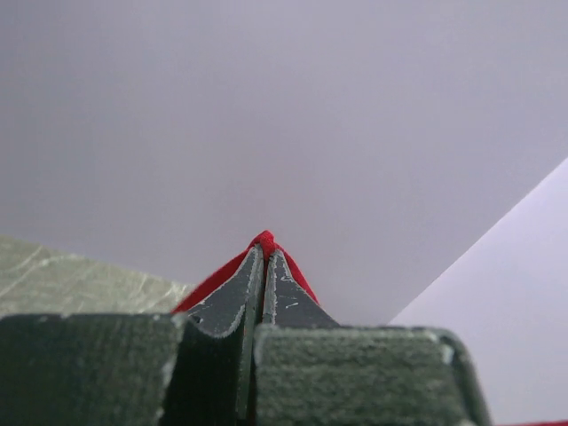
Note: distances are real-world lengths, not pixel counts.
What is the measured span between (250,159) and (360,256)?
0.427 metres

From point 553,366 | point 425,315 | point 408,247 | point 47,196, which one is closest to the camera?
point 47,196

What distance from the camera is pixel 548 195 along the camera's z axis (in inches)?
34.43

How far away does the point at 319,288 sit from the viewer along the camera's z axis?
3.293 feet

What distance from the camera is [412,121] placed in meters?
0.726

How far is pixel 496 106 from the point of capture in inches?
28.77

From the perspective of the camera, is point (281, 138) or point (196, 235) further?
point (196, 235)

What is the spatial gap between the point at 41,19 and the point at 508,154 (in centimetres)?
96.5

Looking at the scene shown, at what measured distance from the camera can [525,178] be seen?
0.874 m

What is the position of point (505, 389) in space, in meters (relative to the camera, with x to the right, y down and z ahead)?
(0.527, 0.411, 0.812)

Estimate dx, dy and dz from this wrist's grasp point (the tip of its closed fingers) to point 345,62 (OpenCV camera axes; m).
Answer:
(0.121, -0.297, 0.482)

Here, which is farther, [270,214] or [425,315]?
[425,315]

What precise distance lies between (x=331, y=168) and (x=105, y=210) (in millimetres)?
494

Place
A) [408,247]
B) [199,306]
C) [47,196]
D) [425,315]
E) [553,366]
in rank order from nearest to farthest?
[199,306] → [47,196] → [553,366] → [408,247] → [425,315]

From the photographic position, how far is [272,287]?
0.099 m

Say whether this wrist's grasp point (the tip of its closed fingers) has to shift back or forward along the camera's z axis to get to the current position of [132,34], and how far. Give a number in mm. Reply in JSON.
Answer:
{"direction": "forward", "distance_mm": 405}

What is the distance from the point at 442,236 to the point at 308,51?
631 millimetres

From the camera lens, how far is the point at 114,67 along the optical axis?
57.9 centimetres

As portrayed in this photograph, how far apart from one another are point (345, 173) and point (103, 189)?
1.687 feet

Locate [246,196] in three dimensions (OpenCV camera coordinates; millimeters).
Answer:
(-81, -41, 773)

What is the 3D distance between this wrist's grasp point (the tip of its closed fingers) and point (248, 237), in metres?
0.700

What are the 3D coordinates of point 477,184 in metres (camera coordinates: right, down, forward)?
(0.487, -0.078, 0.861)

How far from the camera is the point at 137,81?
0.596 m

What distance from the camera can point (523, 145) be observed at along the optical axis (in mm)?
806

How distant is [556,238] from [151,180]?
0.946 metres

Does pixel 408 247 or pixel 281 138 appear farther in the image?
pixel 408 247

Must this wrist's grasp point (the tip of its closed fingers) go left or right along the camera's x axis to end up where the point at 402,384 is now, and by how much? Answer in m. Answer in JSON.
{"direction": "right", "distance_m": 0.016}
